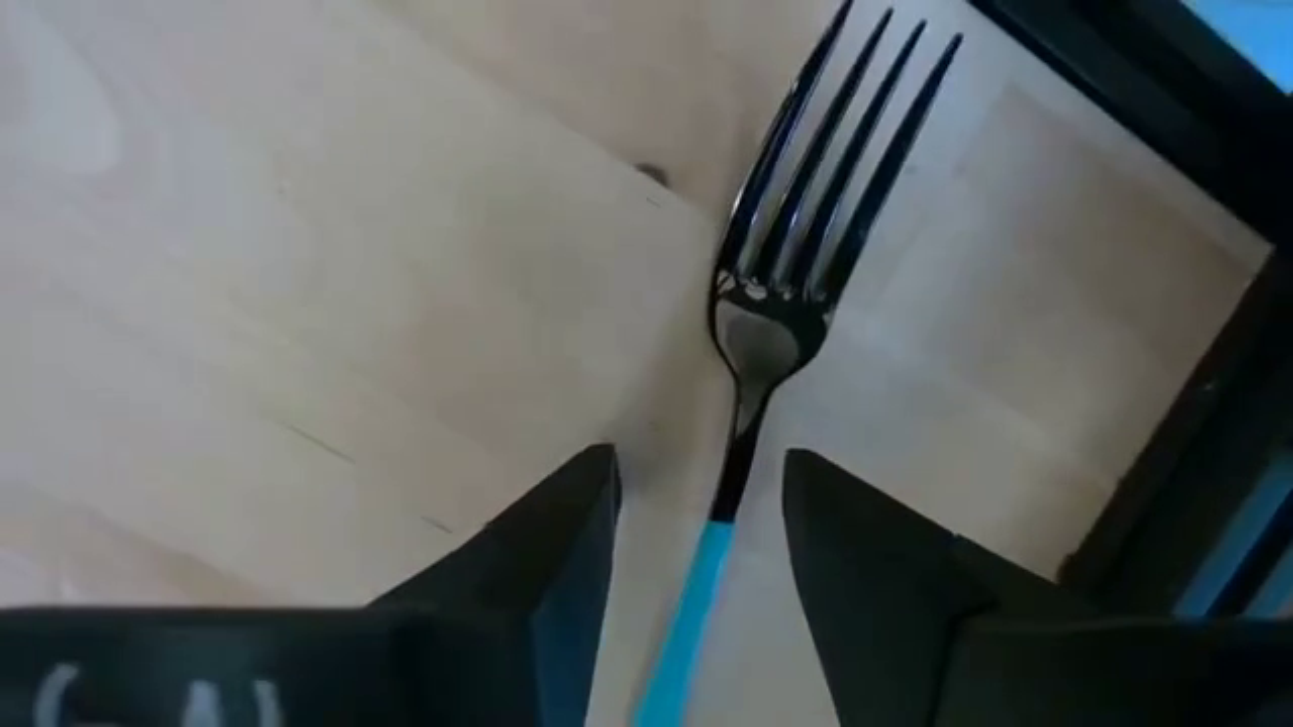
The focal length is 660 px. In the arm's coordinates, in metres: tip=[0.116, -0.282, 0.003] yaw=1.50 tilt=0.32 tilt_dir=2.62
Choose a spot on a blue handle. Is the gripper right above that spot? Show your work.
Blue handle: pixel (689, 612)
Going straight down, the gripper lands at: (699, 468)
Error right in the picture ≈ -0.002 m
Error up in the picture ≈ -0.028 m
Picture right, in the arm's axes = (cos(yaw), sin(yaw)) = (cos(1.50), sin(1.50)) = (0.071, 0.997)
Picture up, in the arm's axes = (-sin(yaw), cos(yaw)) = (-0.997, 0.071)
Move = error right × picture right + error up × picture up = -0.002 × (0.071, 0.997) + (-0.028) × (-0.997, 0.071) = (0.028, -0.004) m
Target = tip + move = (0.116, -0.282) + (0.028, -0.004) = (0.144, -0.286) m
Length of the move = √(0.028² + (-0.004)²) = 0.028 m
Lined up (within 0.02 m)? 0.028 ≥ 0.02, so no
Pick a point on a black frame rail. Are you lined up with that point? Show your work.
Black frame rail: pixel (1192, 406)
Going straight down, the gripper lands at: (699, 468)
Error right in the picture ≈ 0.096 m
Error up in the picture ≈ 0.010 m
Picture right, in the arm's axes = (cos(yaw), sin(yaw)) = (cos(1.50), sin(1.50)) = (0.071, 0.997)
Picture up, in the arm's axes = (-sin(yaw), cos(yaw)) = (-0.997, 0.071)
Move = error right × picture right + error up × picture up = 0.096 × (0.071, 0.997) + 0.010 × (-0.997, 0.071) = (-0.003, 0.096) m
Target = tip + move = (0.116, -0.282) + (-0.003, 0.096) = (0.113, -0.186) m
Length of the move = √((-0.003)² + 0.096²) = 0.096 m
Lined up (within 0.02 m)? 0.096 ≥ 0.02, so no
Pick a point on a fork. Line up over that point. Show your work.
Fork: pixel (778, 265)
Going straight down, the gripper lands at: (699, 468)
Error right in the picture ≈ 0.013 m
Error up in the picture ≈ 0.037 m
Picture right, in the arm's axes = (cos(yaw), sin(yaw)) = (cos(1.50), sin(1.50)) = (0.071, 0.997)
Picture up, in the arm's axes = (-sin(yaw), cos(yaw)) = (-0.997, 0.071)
Move = error right × picture right + error up × picture up = 0.013 × (0.071, 0.997) + 0.037 × (-0.997, 0.071) = (-0.036, 0.016) m
Target = tip + move = (0.116, -0.282) + (-0.036, 0.016) = (0.080, -0.266) m
Length of the move = √((-0.036)² + 0.016²) = 0.039 m
Lined up before the move (within 0.02 m)? 0.039 ≥ 0.02, so no
